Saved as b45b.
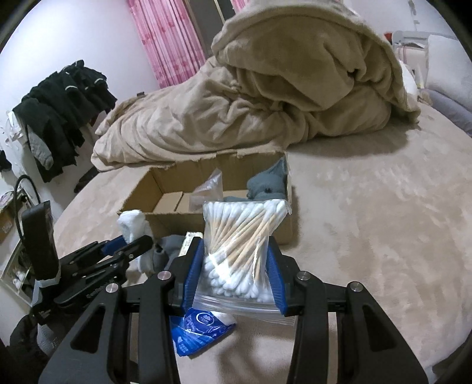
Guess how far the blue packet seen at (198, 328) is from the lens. 0.148 metres.
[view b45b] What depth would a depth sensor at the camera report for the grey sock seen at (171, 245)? 0.215 metres.
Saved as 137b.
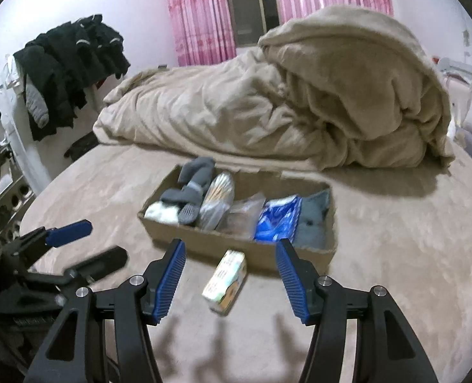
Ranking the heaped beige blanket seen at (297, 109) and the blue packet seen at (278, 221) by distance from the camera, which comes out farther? The heaped beige blanket.
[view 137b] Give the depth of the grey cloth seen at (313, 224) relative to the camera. 0.243 metres.
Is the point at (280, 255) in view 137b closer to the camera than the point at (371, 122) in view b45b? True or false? True.
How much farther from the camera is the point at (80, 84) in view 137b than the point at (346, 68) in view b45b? 0.731 metres.
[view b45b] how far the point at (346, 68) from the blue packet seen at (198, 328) 0.472 metres.
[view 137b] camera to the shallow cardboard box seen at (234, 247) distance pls 0.217 metres.
